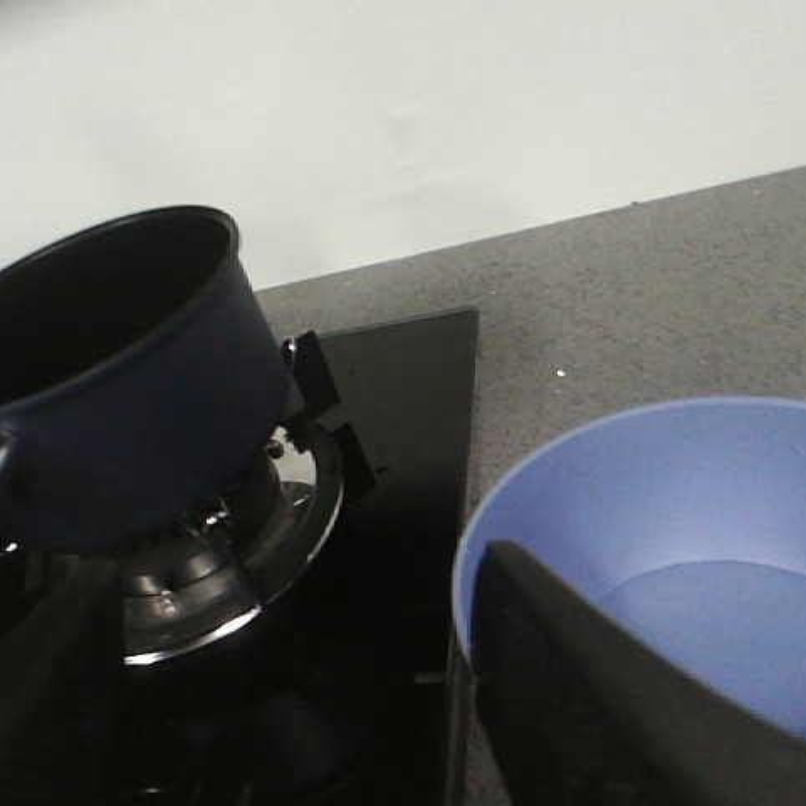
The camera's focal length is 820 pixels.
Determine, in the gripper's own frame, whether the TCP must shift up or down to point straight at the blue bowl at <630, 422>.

down

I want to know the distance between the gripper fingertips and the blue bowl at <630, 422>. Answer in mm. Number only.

219

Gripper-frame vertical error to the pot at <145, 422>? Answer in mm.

down: 55

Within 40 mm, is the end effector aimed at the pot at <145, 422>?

No

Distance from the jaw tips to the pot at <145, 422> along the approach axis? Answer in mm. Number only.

198

